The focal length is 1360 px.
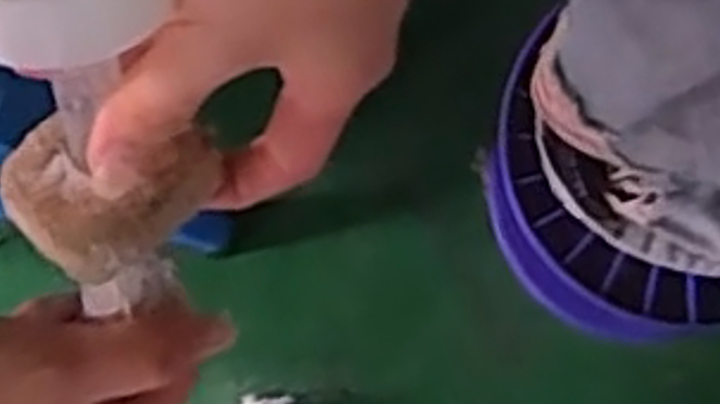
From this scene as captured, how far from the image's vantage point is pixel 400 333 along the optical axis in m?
0.87

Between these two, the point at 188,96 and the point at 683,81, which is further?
the point at 683,81

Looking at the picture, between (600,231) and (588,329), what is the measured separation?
0.18 meters

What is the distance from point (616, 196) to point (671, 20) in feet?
0.49

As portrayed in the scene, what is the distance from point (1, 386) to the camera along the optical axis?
0.40m

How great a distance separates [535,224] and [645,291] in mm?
65

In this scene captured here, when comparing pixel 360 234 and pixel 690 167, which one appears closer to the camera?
pixel 690 167

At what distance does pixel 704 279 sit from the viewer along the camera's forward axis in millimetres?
674

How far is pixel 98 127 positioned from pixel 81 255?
35mm

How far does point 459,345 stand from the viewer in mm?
870

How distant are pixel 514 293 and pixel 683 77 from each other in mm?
334

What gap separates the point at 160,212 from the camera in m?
0.36

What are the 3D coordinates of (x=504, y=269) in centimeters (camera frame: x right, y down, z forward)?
(9.3, 4.4, 87.4)

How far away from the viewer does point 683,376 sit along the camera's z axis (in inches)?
33.34

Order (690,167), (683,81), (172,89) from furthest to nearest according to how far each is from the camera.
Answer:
(690,167), (683,81), (172,89)

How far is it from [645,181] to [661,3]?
5.83 inches

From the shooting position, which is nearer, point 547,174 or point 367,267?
point 547,174

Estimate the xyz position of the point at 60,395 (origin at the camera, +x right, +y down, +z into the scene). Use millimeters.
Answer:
(-86, 55, 403)

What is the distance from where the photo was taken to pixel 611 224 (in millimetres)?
660

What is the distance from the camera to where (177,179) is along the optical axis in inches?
14.16

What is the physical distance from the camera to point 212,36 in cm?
30.5

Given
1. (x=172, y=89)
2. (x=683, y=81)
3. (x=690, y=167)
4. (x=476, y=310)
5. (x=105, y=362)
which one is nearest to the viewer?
(x=172, y=89)

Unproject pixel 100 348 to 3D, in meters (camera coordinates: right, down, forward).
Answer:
(-0.075, 0.042, 0.405)
